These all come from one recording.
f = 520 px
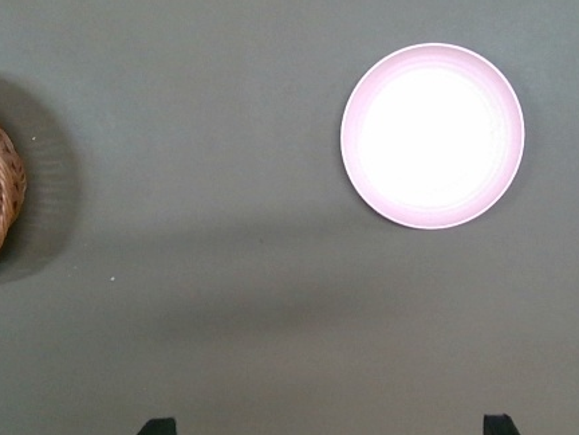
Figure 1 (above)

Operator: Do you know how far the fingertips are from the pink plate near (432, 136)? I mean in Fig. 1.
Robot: 17.6 in
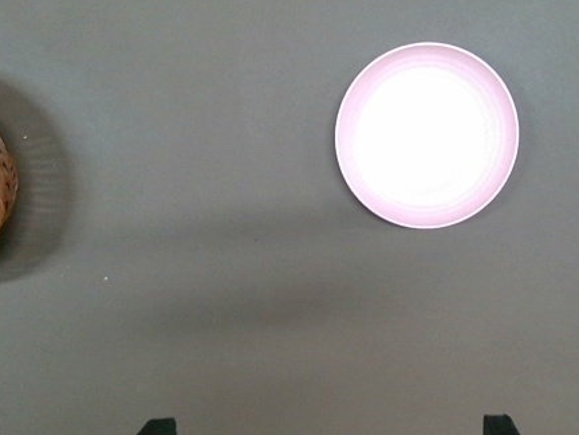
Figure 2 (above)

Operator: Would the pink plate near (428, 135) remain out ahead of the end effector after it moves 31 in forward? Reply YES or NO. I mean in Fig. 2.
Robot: NO
